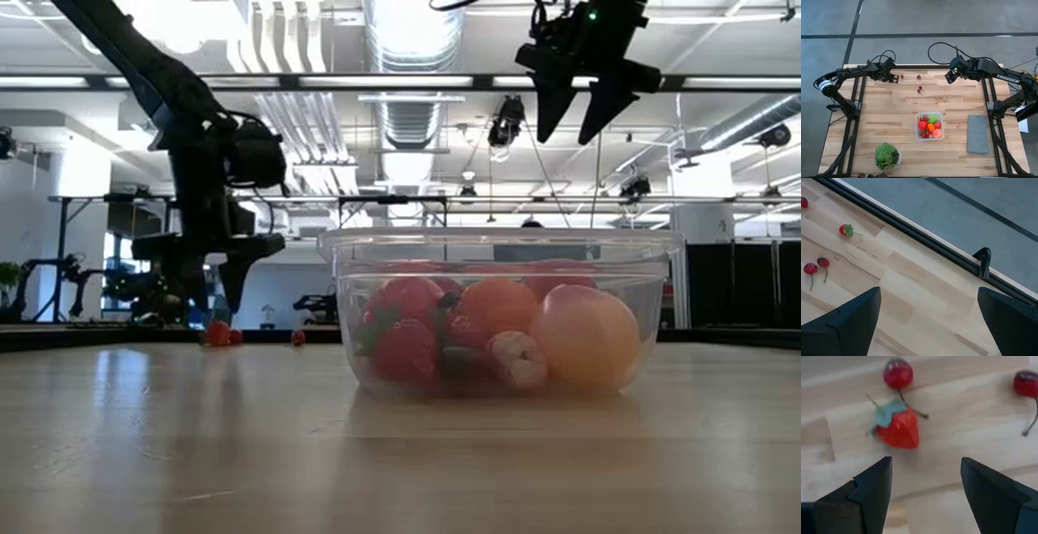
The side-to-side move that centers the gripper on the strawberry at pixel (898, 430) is 0.018 meters to the left.
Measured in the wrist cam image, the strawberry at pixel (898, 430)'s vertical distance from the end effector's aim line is 0.013 meters up.
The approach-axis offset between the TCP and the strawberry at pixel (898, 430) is 0.023 meters.
